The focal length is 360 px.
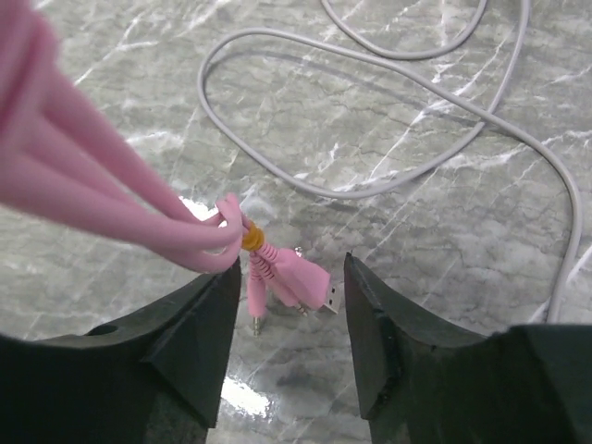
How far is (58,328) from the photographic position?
197 millimetres

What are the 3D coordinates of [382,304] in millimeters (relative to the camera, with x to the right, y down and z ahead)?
(20, 22, 94)

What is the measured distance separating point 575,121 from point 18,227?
1.056ft

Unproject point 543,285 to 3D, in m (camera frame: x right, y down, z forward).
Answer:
(0.115, 0.031, 0.172)

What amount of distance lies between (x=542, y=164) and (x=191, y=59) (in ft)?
0.702

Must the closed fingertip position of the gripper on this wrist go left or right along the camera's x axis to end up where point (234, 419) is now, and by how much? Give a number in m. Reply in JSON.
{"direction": "left", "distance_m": 0.028}

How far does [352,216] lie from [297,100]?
0.078 meters

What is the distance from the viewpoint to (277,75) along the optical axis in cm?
22.0

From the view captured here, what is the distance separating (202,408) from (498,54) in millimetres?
228

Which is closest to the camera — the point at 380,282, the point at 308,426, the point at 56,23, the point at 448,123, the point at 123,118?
the point at 380,282

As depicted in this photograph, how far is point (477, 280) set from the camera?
0.176 metres

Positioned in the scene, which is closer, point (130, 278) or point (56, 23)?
point (130, 278)

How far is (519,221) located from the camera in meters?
0.180

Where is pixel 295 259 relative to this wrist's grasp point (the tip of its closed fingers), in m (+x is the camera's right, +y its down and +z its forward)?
(0.002, -0.001, 0.012)

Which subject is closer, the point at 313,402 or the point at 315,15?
the point at 313,402

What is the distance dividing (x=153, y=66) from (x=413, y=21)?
6.52 inches

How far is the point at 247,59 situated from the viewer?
22.6 cm

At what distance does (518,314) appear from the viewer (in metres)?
0.170

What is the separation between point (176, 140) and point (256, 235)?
10.4 cm

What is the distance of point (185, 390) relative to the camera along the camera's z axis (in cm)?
8.5

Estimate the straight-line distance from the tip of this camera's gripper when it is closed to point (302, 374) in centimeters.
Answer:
6.2

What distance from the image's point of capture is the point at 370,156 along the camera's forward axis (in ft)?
0.653

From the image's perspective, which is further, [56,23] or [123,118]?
[56,23]

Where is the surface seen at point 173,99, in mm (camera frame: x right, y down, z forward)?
(-81, -75, 225)

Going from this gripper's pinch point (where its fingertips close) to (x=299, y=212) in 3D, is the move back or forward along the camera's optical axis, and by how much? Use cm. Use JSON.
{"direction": "forward", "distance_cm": 4.7}

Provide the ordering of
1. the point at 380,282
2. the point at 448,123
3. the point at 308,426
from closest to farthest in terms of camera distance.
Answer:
the point at 380,282 → the point at 308,426 → the point at 448,123

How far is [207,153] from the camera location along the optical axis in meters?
0.213
